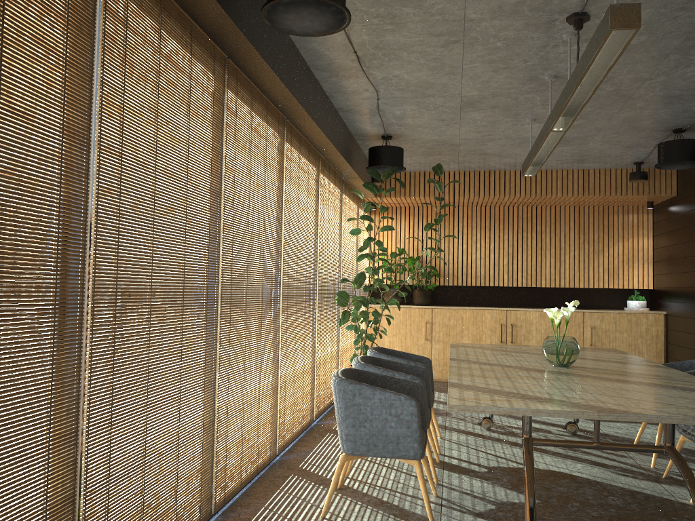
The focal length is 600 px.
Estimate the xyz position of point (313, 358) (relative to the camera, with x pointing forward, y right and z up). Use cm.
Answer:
(672, -38, -110)

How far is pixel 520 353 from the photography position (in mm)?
5901

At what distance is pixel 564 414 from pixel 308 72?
3.63 meters

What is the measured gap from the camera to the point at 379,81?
570 cm

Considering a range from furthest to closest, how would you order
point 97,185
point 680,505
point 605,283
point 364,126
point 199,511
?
point 605,283 → point 364,126 → point 680,505 → point 199,511 → point 97,185

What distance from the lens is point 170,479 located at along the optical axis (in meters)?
3.31

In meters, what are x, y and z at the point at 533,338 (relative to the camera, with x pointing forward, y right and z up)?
(9.96, 3.07, -1.30)

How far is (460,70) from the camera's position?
5.38m

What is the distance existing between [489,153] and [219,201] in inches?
217

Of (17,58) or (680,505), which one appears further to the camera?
(680,505)

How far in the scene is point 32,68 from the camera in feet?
7.20

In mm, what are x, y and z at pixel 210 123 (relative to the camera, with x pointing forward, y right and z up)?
(3795, -867, 867)

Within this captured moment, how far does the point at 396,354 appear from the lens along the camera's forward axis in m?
6.33

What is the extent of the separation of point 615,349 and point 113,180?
568 cm

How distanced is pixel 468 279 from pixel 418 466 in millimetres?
7069

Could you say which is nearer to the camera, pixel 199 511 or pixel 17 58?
pixel 17 58

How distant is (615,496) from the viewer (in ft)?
14.9

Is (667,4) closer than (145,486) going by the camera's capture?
No

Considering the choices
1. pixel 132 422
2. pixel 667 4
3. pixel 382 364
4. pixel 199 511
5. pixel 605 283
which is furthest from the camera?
pixel 605 283

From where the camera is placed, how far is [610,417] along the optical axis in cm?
302

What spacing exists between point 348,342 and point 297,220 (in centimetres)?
345

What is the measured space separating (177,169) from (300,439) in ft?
11.8

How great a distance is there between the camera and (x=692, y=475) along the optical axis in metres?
3.36
